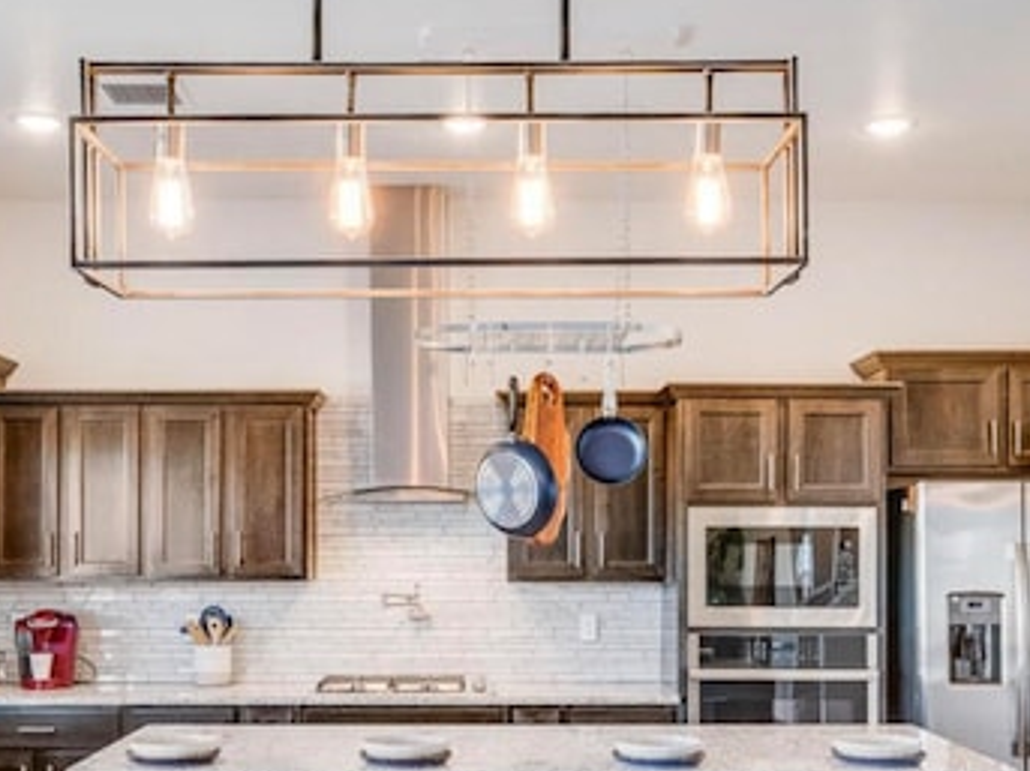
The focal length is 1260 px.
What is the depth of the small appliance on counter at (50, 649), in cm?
559.4
